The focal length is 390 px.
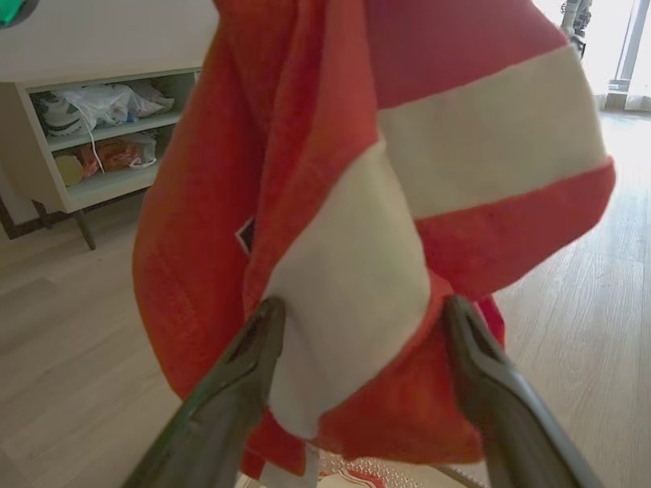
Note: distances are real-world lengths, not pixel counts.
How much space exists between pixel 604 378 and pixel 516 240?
801 mm

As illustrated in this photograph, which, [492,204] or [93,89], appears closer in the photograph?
[492,204]

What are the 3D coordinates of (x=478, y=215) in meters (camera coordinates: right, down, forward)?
(0.045, -0.008, 0.114)

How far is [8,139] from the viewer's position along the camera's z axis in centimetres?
133.8

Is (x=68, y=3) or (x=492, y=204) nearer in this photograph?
(x=492, y=204)

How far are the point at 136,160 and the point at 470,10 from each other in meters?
1.683

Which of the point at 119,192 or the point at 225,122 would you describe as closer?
the point at 225,122

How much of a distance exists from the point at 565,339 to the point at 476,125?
0.881 m

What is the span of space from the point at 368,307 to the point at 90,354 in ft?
3.210

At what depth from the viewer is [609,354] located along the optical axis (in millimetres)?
762

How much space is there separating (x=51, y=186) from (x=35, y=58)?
470 millimetres

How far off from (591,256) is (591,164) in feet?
3.987

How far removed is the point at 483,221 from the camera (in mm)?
115

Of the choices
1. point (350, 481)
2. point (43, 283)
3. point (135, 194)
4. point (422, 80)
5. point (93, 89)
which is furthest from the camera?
point (135, 194)

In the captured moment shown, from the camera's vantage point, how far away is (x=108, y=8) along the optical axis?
154.2 centimetres

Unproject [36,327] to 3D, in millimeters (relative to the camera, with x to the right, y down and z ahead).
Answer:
(-696, 201, 1007)

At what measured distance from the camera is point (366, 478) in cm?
48.7

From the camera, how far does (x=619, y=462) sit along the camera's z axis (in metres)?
0.568

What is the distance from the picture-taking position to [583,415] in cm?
64.5

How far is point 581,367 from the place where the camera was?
2.422 feet

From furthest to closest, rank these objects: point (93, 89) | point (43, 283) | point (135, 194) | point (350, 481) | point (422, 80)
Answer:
1. point (135, 194)
2. point (93, 89)
3. point (43, 283)
4. point (350, 481)
5. point (422, 80)

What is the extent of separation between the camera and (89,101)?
1.396 meters

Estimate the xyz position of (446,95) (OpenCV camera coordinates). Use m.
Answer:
(0.034, -0.041, 0.107)
